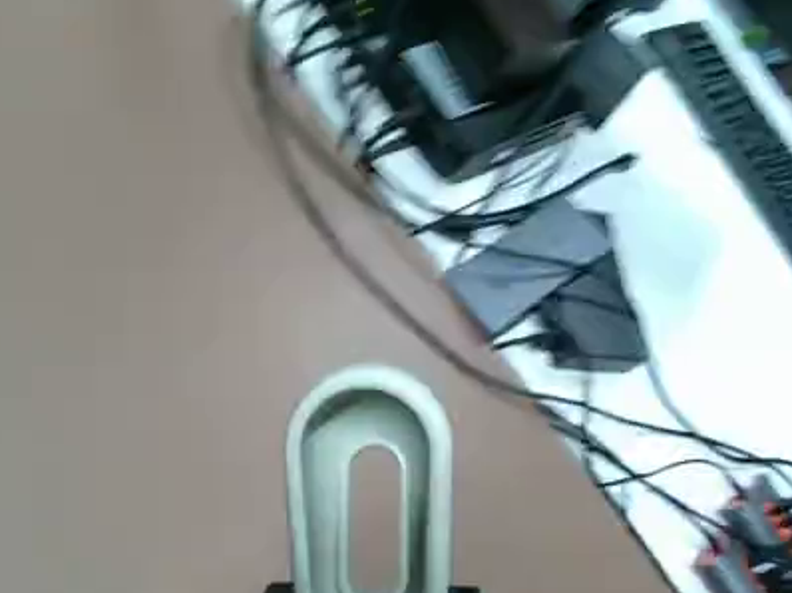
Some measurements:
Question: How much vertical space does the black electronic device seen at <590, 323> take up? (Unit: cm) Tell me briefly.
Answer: I'd say 3.6 centimetres.

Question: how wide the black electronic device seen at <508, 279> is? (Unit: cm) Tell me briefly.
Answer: The black electronic device seen at <508, 279>: about 6.4 centimetres.

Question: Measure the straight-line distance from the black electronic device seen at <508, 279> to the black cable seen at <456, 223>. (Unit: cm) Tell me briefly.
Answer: Estimated: 7.2 centimetres.

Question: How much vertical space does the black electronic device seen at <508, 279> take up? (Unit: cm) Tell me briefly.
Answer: Its top is 5.6 centimetres up.

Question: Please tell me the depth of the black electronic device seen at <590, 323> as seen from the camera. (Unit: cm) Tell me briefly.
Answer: Estimated at 66.4 centimetres.

